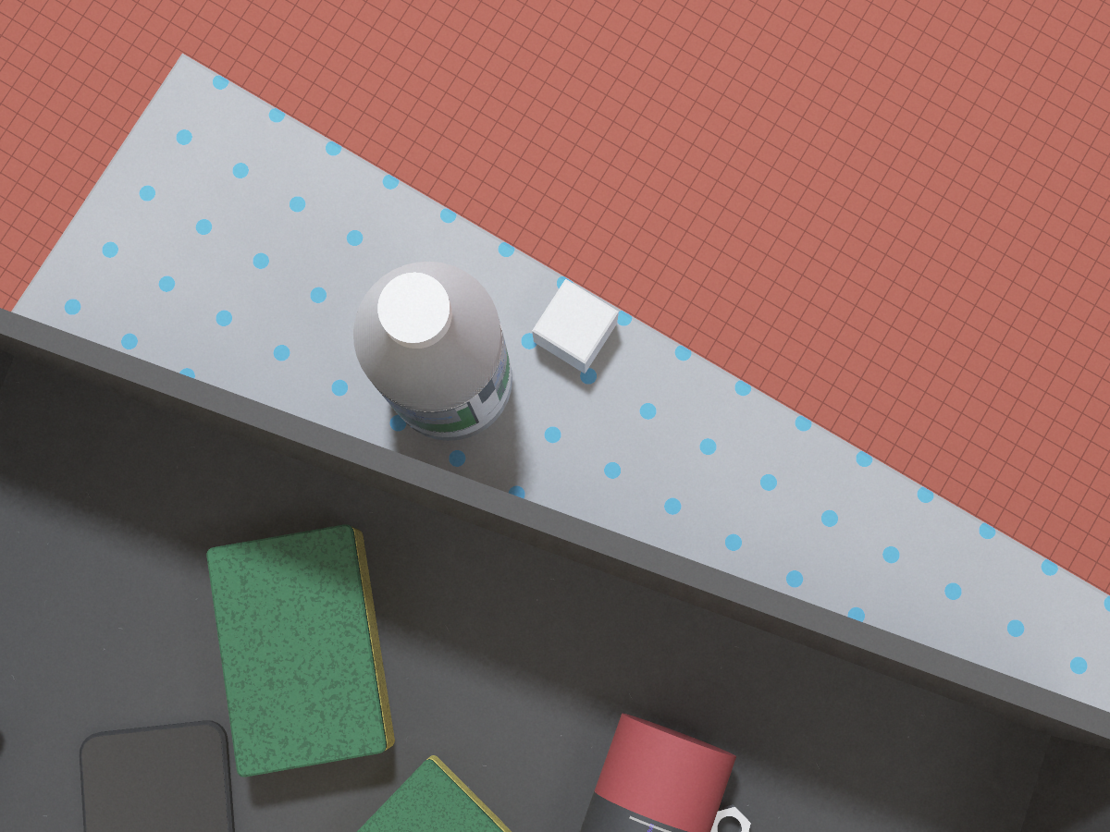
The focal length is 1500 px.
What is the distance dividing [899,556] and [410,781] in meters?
0.278

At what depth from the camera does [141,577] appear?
78.9 cm

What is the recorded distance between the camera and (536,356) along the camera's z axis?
0.806m

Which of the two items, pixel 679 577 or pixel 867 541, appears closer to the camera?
pixel 679 577

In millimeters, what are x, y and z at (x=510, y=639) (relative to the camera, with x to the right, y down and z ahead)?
(-23, 116, 782)

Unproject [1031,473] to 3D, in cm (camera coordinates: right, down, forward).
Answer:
(54.5, 6.6, 171.9)

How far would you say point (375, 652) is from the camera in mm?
757

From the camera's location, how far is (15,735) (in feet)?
2.556

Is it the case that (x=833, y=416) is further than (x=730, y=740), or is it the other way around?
(x=833, y=416)

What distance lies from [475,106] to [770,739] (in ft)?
3.832

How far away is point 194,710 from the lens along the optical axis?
77.9 centimetres

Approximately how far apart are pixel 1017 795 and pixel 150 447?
485 mm

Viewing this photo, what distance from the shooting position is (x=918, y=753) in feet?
2.529

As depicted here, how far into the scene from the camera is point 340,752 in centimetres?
73.7

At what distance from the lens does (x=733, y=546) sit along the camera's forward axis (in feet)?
2.592

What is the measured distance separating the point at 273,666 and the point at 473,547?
120 millimetres

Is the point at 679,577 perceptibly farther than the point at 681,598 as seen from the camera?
No
